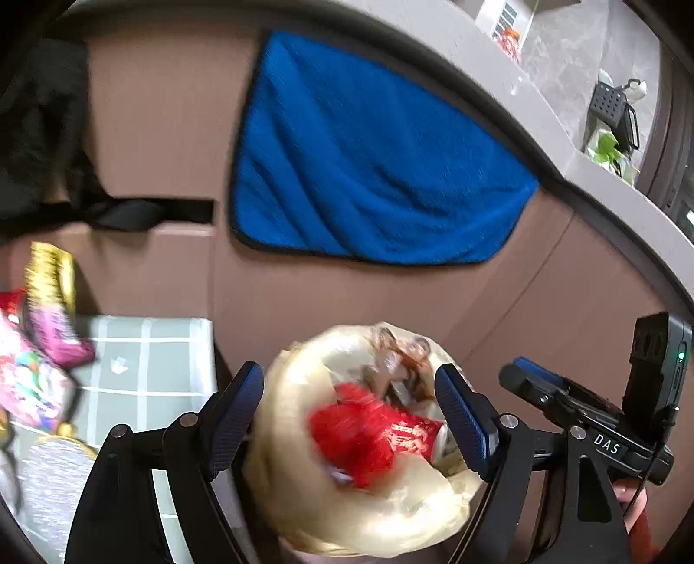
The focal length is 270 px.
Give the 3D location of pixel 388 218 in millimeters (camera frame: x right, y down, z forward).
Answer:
(37, -68, 235)

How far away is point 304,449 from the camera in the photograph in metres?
0.176

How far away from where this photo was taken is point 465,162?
218 millimetres

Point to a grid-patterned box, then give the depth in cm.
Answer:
(148, 364), 17.4 cm

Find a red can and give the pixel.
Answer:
(407, 438)

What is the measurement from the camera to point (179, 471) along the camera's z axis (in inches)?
1.83

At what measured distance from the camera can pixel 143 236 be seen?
0.538 ft

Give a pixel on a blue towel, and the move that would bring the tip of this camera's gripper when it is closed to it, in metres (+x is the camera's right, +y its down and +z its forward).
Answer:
[368,160], offset (0.016, -0.137, 0.057)

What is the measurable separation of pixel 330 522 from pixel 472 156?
33.7cm

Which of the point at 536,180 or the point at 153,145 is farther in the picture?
the point at 536,180

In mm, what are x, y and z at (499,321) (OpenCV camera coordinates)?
(255, 47, 395)

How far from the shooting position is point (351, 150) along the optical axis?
177 mm

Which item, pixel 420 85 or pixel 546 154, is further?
pixel 546 154

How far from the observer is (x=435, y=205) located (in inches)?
9.52

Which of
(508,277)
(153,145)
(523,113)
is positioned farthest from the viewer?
(508,277)

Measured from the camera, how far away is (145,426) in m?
0.140

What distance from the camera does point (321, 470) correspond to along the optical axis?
16.8 cm

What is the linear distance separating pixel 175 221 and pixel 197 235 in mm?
24

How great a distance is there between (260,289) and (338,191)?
11.8 centimetres

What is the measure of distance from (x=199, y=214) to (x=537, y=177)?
399mm

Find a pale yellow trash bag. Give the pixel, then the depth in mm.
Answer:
(304, 490), 153 mm
